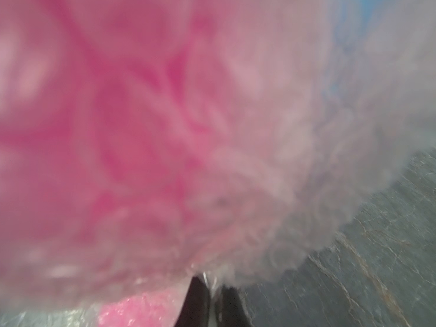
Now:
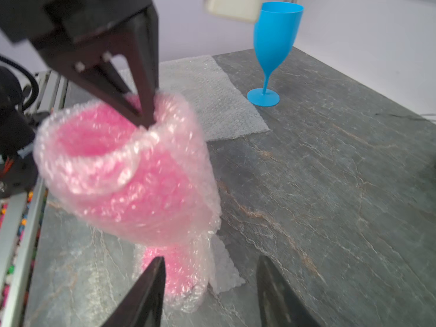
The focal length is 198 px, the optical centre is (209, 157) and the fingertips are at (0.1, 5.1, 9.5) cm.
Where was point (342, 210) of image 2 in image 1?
out of view
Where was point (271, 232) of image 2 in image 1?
[332, 242]
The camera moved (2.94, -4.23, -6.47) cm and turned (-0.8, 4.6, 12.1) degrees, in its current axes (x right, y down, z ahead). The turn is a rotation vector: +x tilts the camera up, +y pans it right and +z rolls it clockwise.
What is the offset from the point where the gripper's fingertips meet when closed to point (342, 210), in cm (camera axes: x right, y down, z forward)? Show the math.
In image 1: out of view, so can't triangulate
Estimated depth ≈ 27.1 cm
Right of the camera ≈ 18.2 cm
Down from the camera ≈ 6.9 cm
From the fingertips = (right, down, depth) − fingertips = (18.2, 6.9, 27.1) − (0.1, 5.1, 9.5) = (18.1, 1.8, 17.6) cm
Would the fingertips close on that exact spot? no
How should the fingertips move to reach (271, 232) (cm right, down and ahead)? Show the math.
In image 1: (332, 242)
Lens distortion: small
Without the rotation = (332, 242) rotated by (0.8, -4.6, -12.1) degrees = (324, 210)
Parallax in x = 324 − 271 = 53 px
Pixels from centre = 324 − 209 = 115 px
Depth = (focal length × move right − pixels from centre × move ahead) ÷ parallax = (198 × 2.94 − 115 × (-6.47)) ÷ 53 = (582.12 − (-744.05)) ÷ 53 = 1326.17 ÷ 53 = 25.0 cm
Right of the camera ≈ 7.9 cm
Down from the camera ≈ 8.9 cm
From the fingertips = (right, down, depth) − fingertips = (7.9, 8.9, 25.0) − (0.1, 5.1, 9.5) = (7.8, 3.8, 15.5) cm
Would the fingertips close on that exact spot? no
